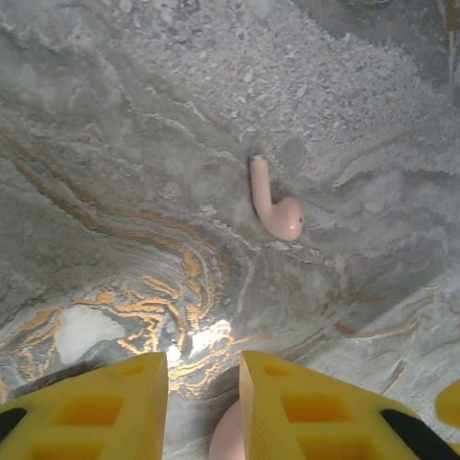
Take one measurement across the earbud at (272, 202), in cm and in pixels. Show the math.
True span ≈ 3.0 cm
Edge pixels: (250, 173), (298, 236)
Span in the image = √((298 - 250)² + (236 - 173)²) = 79 px
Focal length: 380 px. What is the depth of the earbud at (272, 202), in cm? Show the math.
Distance from the camera = focal length × true span / span in the image = 380 × 3.0 / 79 = 14.4 cm
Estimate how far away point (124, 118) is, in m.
0.122
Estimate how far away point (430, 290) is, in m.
0.190
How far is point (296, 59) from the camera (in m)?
0.143
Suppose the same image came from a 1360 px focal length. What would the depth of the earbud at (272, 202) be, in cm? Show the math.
Distance from the camera = focal length × true span / span in the image = 1360 × 3.0 / 79 = 51.6 cm
